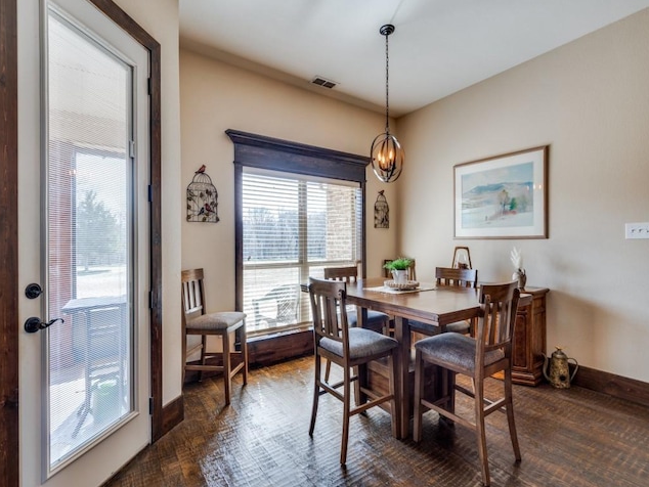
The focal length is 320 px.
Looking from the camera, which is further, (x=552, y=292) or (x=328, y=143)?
(x=328, y=143)

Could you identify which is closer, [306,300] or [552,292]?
[552,292]

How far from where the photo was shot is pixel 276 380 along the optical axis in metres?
2.97

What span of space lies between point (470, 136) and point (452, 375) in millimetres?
2740

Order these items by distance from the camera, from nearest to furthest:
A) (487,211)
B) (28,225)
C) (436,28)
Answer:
1. (28,225)
2. (436,28)
3. (487,211)

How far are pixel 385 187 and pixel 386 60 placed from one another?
172 cm

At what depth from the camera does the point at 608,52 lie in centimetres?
265

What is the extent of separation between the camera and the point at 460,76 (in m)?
3.45

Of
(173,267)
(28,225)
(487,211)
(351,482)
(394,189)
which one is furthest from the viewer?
(394,189)

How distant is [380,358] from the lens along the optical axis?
2194 millimetres

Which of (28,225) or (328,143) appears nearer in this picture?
(28,225)

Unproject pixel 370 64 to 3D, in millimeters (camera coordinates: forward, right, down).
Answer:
(3246, 470, -1844)

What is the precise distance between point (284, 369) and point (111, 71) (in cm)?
280

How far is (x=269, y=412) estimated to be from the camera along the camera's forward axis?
239 centimetres

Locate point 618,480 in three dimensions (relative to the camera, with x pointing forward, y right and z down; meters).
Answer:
(1.68, 1.57, 1.26)

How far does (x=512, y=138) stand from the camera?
330cm

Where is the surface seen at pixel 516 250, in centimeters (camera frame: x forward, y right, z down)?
(325, 198, 7)

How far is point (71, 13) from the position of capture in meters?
1.48

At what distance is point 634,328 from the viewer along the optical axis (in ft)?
8.38

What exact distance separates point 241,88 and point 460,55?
221cm

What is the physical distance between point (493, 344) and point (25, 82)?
2.56 metres

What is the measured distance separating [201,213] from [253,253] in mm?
683

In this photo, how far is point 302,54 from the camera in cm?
308
